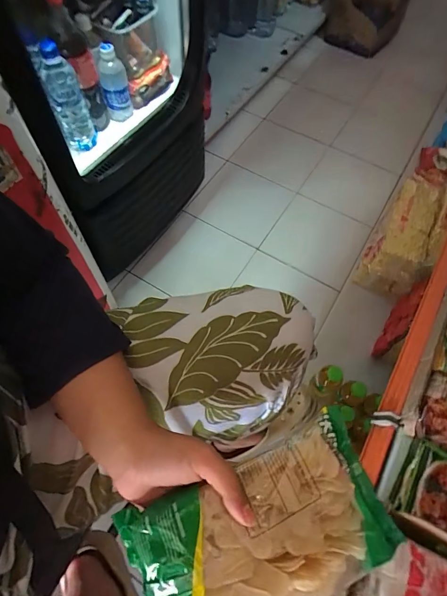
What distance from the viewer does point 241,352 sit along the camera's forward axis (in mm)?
360

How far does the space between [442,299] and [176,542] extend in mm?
511

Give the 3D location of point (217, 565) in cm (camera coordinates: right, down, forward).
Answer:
(-0.4, 18.8, 24.6)

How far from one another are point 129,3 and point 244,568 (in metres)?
1.083

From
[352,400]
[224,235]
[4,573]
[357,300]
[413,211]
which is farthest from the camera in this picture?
[224,235]

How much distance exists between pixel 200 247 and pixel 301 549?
1.004 meters

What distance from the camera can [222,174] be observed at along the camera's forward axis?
143.5 cm

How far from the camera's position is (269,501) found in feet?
0.897

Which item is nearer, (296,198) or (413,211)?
(413,211)

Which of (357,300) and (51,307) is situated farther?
(357,300)

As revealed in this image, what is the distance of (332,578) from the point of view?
26.1 centimetres

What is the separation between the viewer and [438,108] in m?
1.559

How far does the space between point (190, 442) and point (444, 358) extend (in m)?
0.399

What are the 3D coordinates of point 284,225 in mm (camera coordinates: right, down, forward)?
(242, -290, 1395)

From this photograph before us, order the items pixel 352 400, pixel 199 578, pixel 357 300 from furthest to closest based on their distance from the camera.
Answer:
pixel 357 300 → pixel 352 400 → pixel 199 578

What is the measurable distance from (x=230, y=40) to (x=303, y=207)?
0.877 metres

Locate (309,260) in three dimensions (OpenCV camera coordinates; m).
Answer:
(0.352, -0.155, 1.432)

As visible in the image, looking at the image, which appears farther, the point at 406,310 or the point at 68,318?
the point at 406,310

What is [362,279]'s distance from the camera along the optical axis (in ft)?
3.242

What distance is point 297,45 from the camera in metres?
1.705

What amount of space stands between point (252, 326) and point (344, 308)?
72.0 centimetres

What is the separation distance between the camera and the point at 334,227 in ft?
4.367

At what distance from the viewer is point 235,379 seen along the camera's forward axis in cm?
36.2
